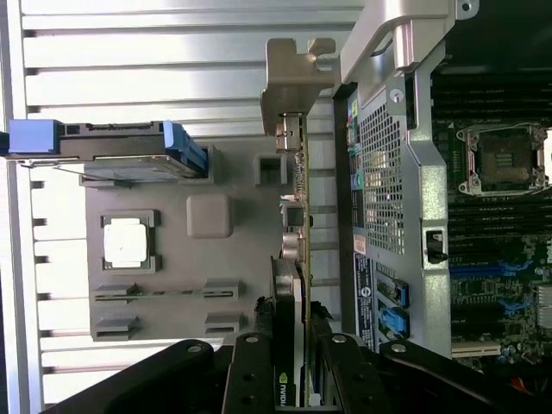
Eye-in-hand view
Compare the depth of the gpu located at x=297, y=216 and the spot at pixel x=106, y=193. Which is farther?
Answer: The spot at pixel x=106, y=193.
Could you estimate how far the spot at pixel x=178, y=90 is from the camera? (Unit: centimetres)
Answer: 37 cm.
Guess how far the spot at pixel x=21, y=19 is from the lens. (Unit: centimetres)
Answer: 36 cm.
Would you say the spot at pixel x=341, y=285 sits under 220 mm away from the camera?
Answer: Nope.
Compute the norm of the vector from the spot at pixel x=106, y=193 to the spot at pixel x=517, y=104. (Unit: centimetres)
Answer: 44 cm.
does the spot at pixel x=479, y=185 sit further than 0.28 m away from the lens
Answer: Yep.
